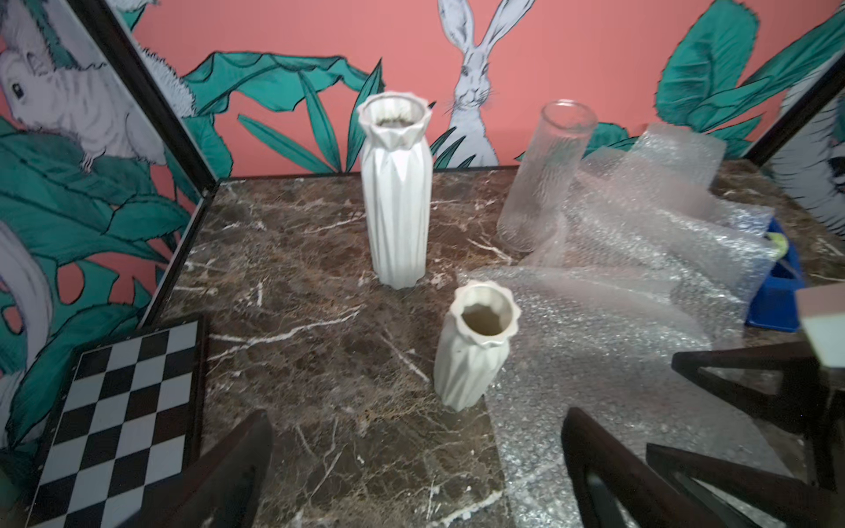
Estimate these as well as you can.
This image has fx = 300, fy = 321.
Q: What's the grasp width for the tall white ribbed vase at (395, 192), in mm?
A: 74 mm
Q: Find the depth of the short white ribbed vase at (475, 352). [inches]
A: 9.0 in
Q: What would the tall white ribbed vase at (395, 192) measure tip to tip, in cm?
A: 23.9 cm
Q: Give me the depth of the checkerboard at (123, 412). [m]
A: 0.320 m
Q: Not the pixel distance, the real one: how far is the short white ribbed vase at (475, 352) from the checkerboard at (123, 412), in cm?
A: 38.4 cm
